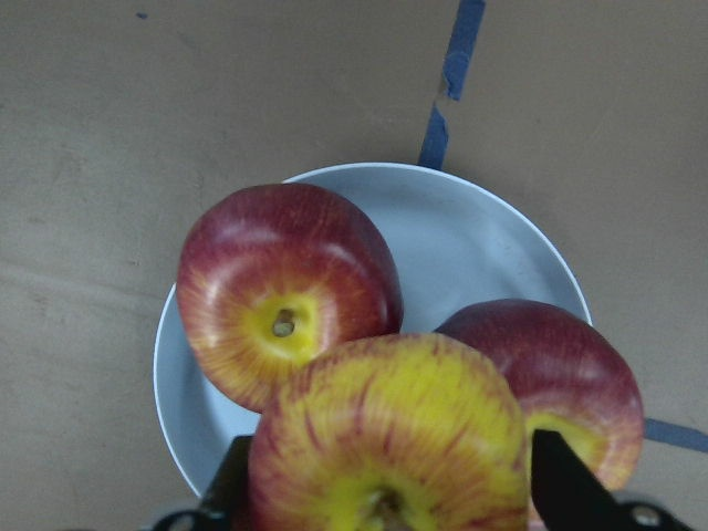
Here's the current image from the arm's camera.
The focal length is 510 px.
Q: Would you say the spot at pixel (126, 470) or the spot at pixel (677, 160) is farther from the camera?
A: spot at pixel (126, 470)
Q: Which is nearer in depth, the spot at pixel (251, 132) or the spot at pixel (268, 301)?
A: spot at pixel (268, 301)
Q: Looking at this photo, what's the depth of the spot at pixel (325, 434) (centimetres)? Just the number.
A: 10.8
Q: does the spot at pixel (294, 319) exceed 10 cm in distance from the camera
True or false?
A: True
